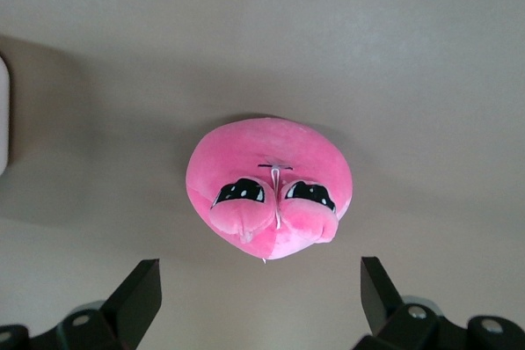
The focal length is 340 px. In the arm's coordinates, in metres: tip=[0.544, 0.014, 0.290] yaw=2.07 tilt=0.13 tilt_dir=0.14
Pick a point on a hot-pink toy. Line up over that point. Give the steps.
Hot-pink toy: at (268, 182)
Where the gripper would land: (278, 159)
Gap right in the image ≈ -0.009 m
Gap up in the image ≈ -0.017 m
Image right, in the arm's axes = (cos(yaw), sin(yaw)) = (cos(2.07), sin(2.07)) = (-0.479, 0.878)
Image up, in the arm's axes = (-sin(yaw), cos(yaw)) = (-0.878, -0.479)
Move = gap right × image right + gap up × image up = -0.009 × (-0.479, 0.878) + (-0.017) × (-0.878, -0.479) = (0.019, 0.000) m
Target = tip + move = (0.544, 0.014) + (0.019, 0.000) = (0.563, 0.014) m
Distance to move = √(0.019² + 0.000²) = 0.019 m
Lined up before moving (within 0.02 m)? 0.019 < 0.02, so yes
